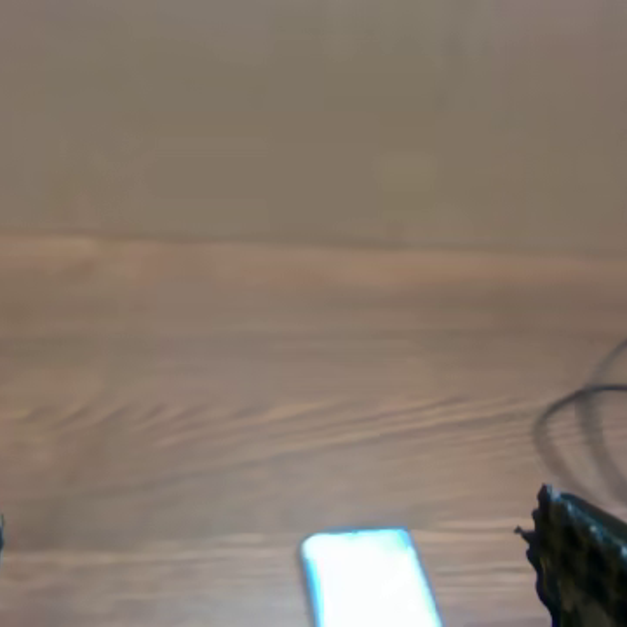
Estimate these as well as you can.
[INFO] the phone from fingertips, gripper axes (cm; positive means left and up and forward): -6.5, -25.1, +18.7
